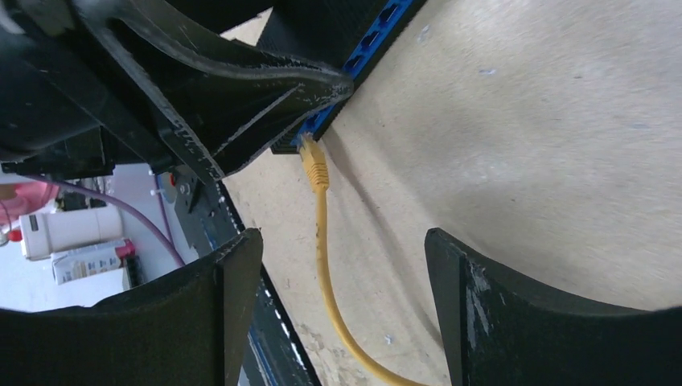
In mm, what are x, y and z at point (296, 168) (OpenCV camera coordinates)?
(-37, -21, 252)

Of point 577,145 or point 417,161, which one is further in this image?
point 417,161

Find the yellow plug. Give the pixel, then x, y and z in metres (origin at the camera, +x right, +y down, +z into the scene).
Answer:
(314,165), at (-0.020, -0.019, 0.207)

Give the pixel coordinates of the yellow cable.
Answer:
(323, 256)

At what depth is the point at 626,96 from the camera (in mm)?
109

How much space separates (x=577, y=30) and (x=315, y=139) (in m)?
0.146

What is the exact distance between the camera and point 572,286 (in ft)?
0.422

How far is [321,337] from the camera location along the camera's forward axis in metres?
0.258

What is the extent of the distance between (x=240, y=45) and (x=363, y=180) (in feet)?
0.330

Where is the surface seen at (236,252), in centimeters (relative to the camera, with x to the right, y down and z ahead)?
(-3.5, 1.8, 11.1)

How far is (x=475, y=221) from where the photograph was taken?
15.4 centimetres

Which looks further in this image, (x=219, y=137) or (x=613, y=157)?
(x=219, y=137)

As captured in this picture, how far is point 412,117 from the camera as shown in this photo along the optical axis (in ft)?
0.563

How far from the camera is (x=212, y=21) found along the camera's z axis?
178 millimetres

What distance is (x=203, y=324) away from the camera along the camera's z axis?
0.086m

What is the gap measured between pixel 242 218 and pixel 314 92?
0.197 metres

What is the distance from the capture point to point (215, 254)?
110 mm

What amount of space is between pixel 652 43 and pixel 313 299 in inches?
9.09
